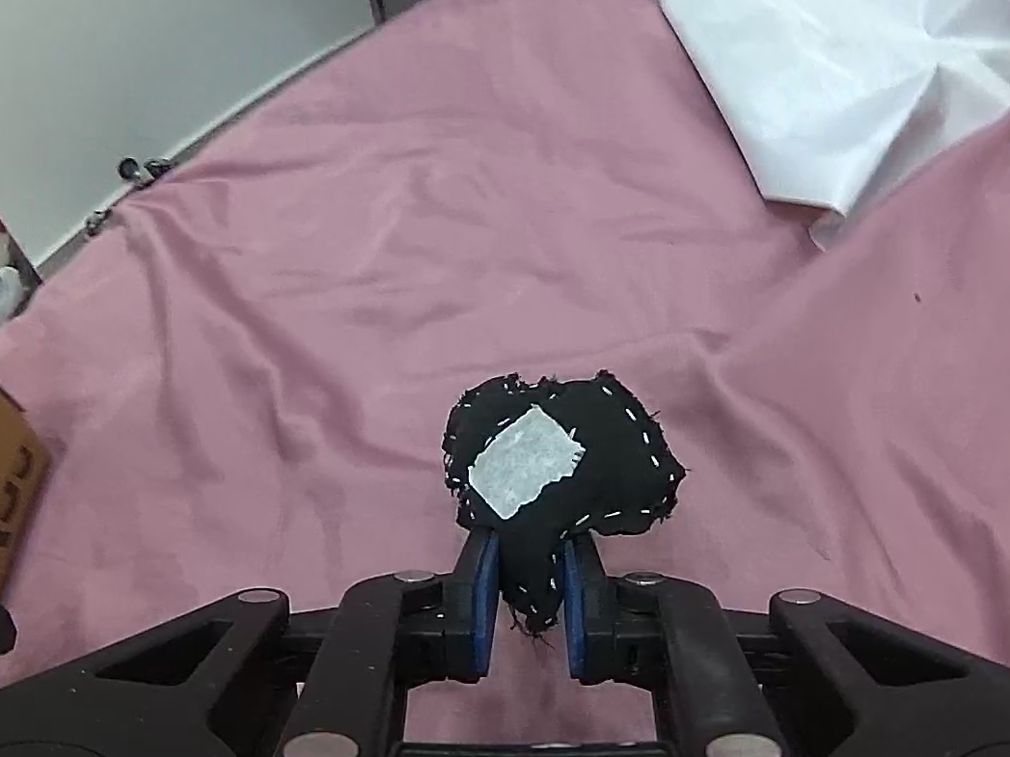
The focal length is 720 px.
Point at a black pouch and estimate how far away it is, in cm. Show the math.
Pixel: (563, 470)
Edges: (479, 527), (655, 420)
Apparent span = √((655 − 479)² + (527 − 420)²) = 206 px
Physical span ≈ 4.1 cm
Depth = focal length × physical span ÷ apparent span = 720 × 4.1 ÷ 206 = 14.3 cm
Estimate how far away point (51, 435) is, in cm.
28.2
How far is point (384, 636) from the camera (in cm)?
7.9
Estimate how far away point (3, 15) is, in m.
0.86
